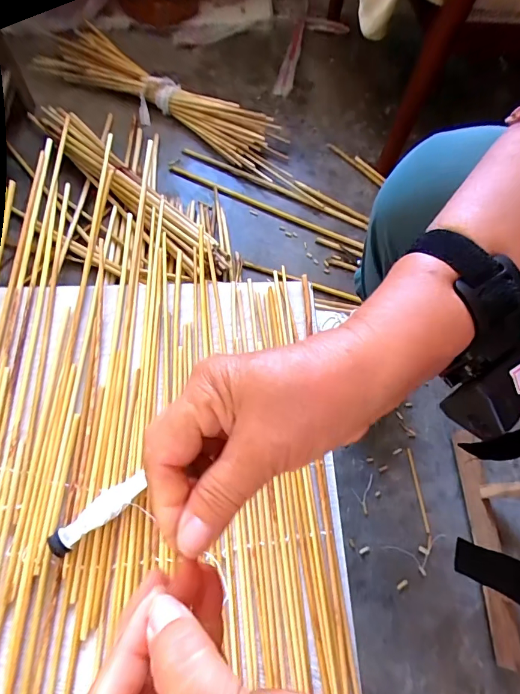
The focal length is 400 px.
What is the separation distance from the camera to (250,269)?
2.682 ft

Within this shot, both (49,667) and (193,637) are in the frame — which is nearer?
(193,637)

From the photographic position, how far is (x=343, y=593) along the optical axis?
0.331 metres

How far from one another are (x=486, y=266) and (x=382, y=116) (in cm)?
108.0

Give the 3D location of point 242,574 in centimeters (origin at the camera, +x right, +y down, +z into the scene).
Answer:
(-1.4, 18.4, 32.8)

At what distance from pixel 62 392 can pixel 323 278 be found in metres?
0.581

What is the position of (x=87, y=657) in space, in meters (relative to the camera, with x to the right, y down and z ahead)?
(-0.131, 0.235, 0.307)

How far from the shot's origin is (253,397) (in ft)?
0.557

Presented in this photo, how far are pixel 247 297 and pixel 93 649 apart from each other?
327 mm

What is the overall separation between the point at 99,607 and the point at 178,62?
3.789 feet

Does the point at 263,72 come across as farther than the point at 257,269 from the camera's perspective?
Yes

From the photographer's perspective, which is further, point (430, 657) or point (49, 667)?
point (430, 657)

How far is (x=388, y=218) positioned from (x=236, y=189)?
0.629m

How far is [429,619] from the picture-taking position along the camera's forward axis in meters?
0.591

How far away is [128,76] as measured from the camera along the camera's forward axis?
3.133ft

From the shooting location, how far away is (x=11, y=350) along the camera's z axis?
38.9 centimetres

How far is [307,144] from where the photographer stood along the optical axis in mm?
965

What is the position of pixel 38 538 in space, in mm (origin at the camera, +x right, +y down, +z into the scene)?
(-179, 155, 327)

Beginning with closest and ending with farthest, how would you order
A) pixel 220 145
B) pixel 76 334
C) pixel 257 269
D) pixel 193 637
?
pixel 193 637 < pixel 76 334 < pixel 257 269 < pixel 220 145

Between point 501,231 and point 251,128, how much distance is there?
85.0 cm

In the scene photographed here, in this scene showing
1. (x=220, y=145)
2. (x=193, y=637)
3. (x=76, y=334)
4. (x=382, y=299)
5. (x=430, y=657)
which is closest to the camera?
(x=193, y=637)

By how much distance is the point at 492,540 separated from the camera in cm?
64.5

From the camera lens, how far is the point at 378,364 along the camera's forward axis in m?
0.178
